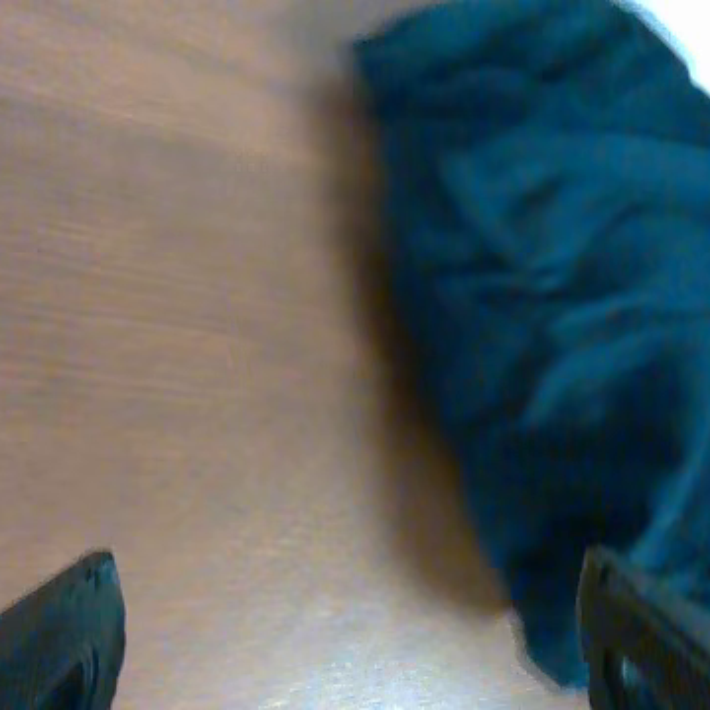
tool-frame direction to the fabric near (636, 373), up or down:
down
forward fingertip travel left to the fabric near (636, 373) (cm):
15
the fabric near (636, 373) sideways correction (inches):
right by 4
